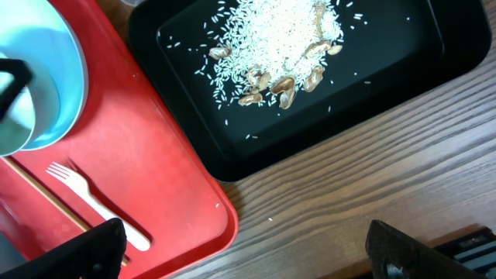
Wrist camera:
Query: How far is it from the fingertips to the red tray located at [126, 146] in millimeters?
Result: around 252 millimetres
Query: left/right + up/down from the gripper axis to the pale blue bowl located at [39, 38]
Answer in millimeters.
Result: left by 224 millimetres, up by 58 millimetres
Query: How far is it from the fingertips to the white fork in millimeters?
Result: around 312 millimetres
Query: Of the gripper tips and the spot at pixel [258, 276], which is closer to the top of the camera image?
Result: the gripper tips
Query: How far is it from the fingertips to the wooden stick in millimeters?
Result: around 360 millimetres
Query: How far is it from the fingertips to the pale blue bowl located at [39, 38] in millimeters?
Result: around 317 millimetres
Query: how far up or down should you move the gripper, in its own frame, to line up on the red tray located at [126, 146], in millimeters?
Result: down by 62 millimetres
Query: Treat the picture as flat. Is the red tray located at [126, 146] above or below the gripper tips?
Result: above
